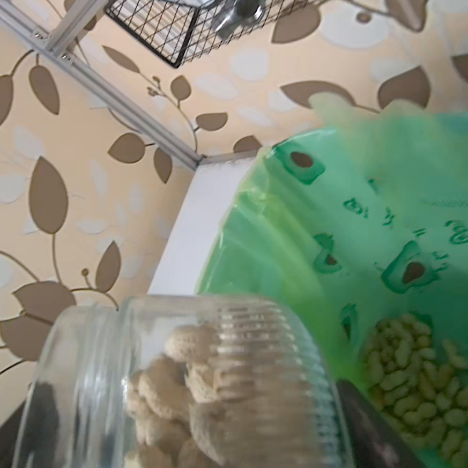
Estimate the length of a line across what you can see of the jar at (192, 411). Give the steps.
Actual span ≈ 6.8 cm
Edge pixels: (23, 411), (341, 411)
Span in the image = 341 − 23 = 318 px
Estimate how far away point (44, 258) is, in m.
0.757
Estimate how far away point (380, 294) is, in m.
0.388
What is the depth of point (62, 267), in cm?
77.8
